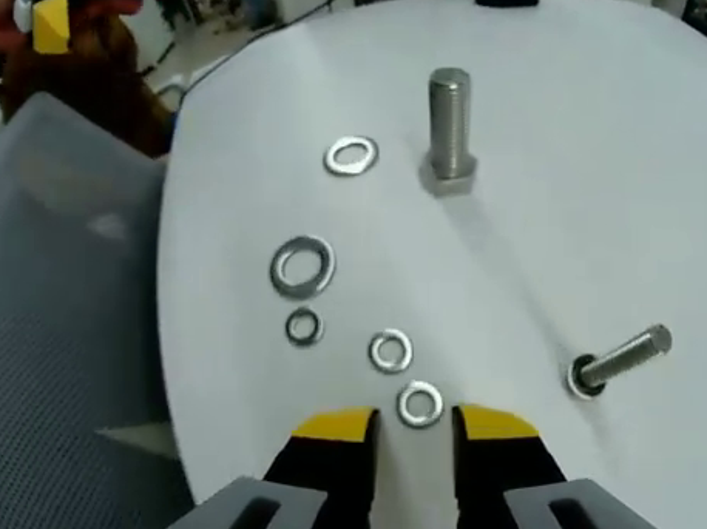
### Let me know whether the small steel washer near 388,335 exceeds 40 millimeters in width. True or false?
False

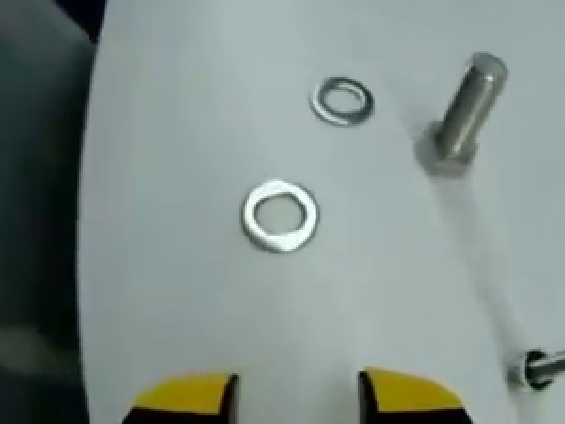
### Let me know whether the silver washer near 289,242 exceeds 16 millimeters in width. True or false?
True

